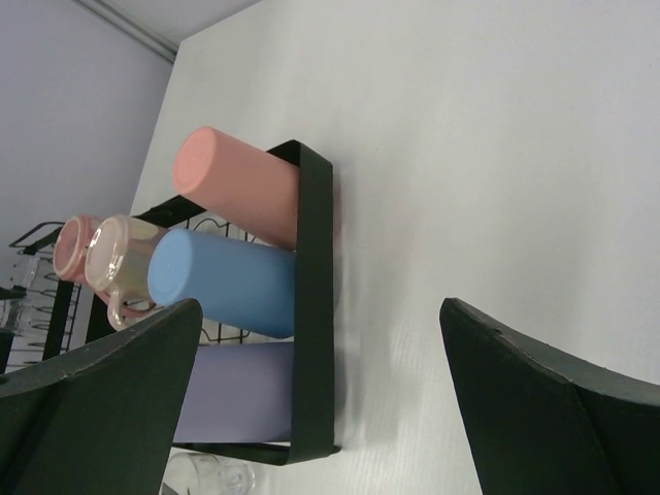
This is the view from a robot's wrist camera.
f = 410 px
Is 160 millimetres more than the distance from the fingertips to the mug at (125, 241)?
Answer:
No.
Is 80 millimetres more than the distance from the fingertips to the pale pink cup at (243, 185)?
Answer:
No.
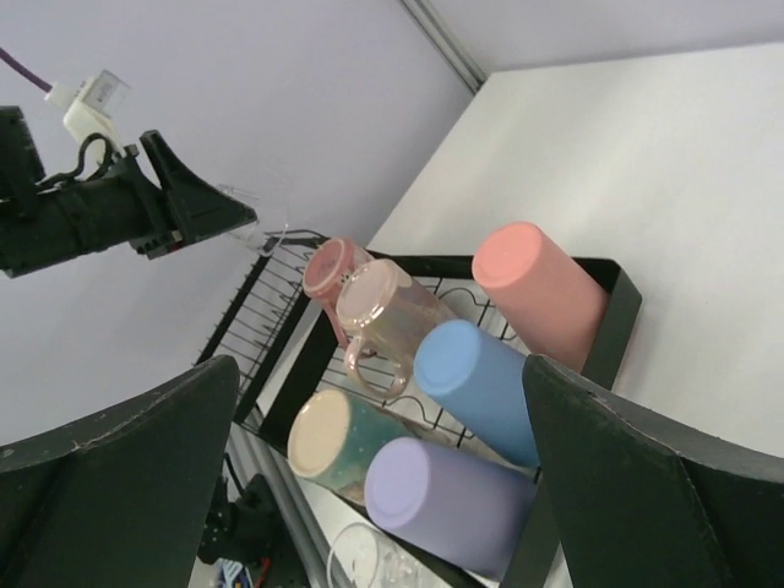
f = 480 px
Is 200 millimetres more than the distance from the fingertips to the mug at (387, 311)?
Answer:
No.
Is 100 millimetres more than the distance from the fingertips to the pale pink cup at (543, 293)?
Answer:
No.
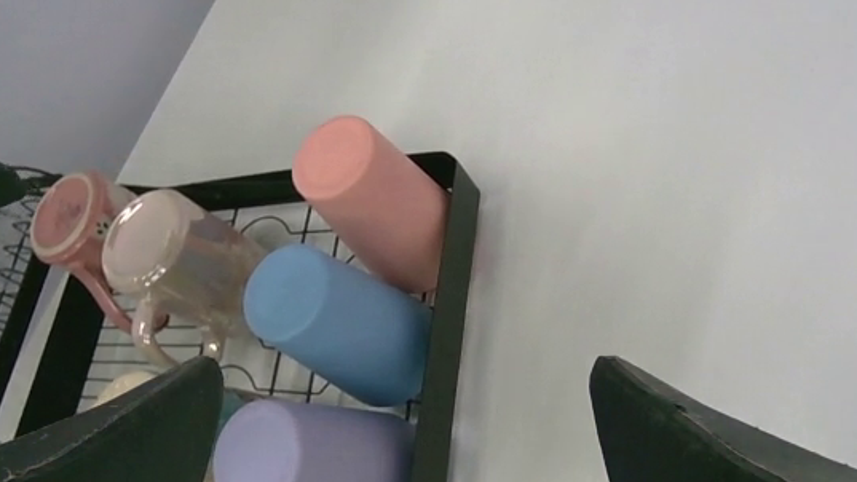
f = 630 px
Is 100 millimetres more than the distance from the fingertips to the pale pink cup at (367, 190)?
Answer:
No.
Is 150 millimetres more than the distance from the fingertips to the mug at (173, 257)?
Answer:
No.
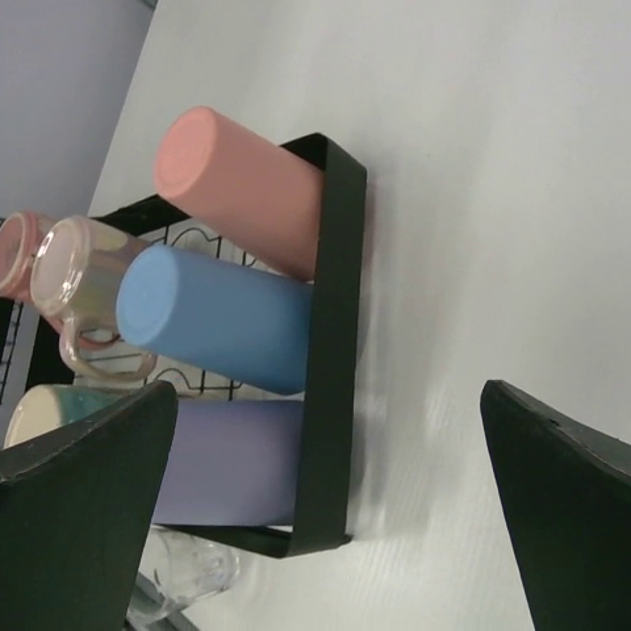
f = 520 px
Is 400 millimetres more than the distance from the fingertips to the mug at (228, 318)?
Answer:
Yes.
Is 100 millimetres more than the distance from the fingertips to the pale pink cup at (218, 171)?
Answer:
No.
